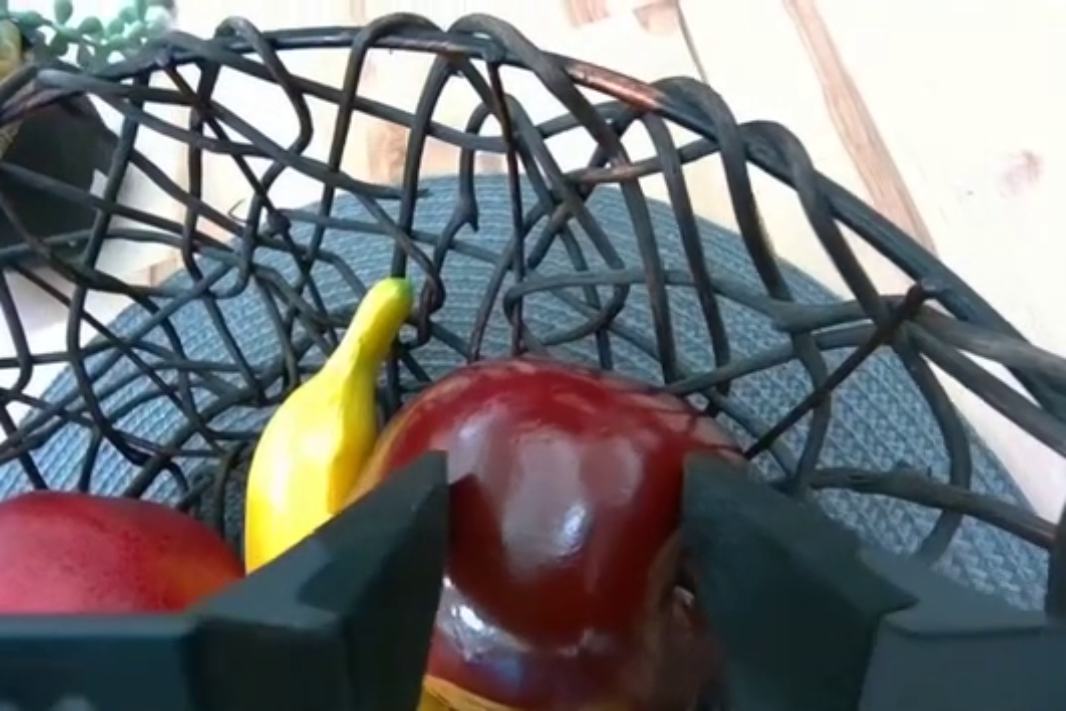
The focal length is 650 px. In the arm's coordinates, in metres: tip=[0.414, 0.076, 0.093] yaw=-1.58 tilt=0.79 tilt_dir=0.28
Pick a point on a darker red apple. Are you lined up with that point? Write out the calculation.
Darker red apple: at (553, 462)
Spot straight below the gripper: (567, 481)
Error right in the image: about 0.001 m
Error up in the image: about 0.000 m
Image right, in the arm's axes = (cos(yaw), sin(yaw)) = (cos(-1.58), sin(-1.58)) = (-0.009, -1.000)
Image up, in the arm's axes = (-sin(yaw), cos(yaw)) = (1.000, -0.009)
Move = error right * image right + error up * image up = 0.001 * (-0.009, -1.000) + 0.000 * (1.000, -0.009) = (0.000, -0.001) m
New position = tip + move = (0.414, 0.076) + (0.000, -0.001) = (0.414, 0.075) m
Length of the move = sqrt(0.000^2 + (-0.001)^2) = 0.001 m
Lined up (within 0.02 m)? 0.001 < 0.02, so yes
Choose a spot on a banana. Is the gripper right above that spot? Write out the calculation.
Banana: at (318, 430)
Spot straight below the gripper: (567, 481)
Error right in the image: about -0.050 m
Error up in the image: about 0.015 m
Image right, in the arm's axes = (cos(yaw), sin(yaw)) = (cos(-1.58), sin(-1.58)) = (-0.009, -1.000)
Image up, in the arm's axes = (-sin(yaw), cos(yaw)) = (1.000, -0.009)
Move = error right * image right + error up * image up = -0.050 * (-0.009, -1.000) + 0.015 * (1.000, -0.009) = (0.015, 0.050) m
New position = tip + move = (0.414, 0.076) + (0.015, 0.050) = (0.429, 0.126) m
Length of the move = sqrt(0.015^2 + 0.050^2) = 0.052 m
Lined up (within 0.02 m)? 0.052 >= 0.02, so no
